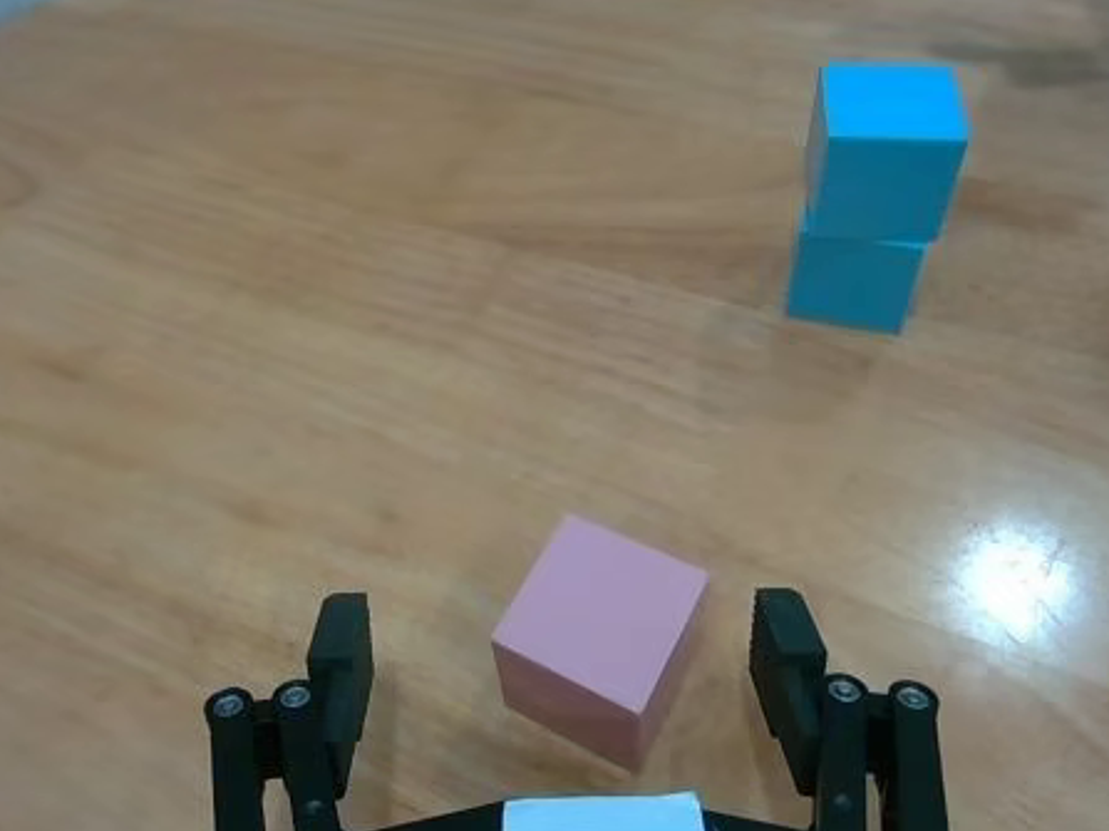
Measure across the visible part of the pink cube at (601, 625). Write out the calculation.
True size ≈ 4.0 cm
Endpoints: (553, 729), (641, 543)
Size in pixels = √((641 - 553)² + (729 - 543)²) = 206 px
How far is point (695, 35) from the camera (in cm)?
36.0
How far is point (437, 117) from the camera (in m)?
0.339
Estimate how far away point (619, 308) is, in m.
0.268
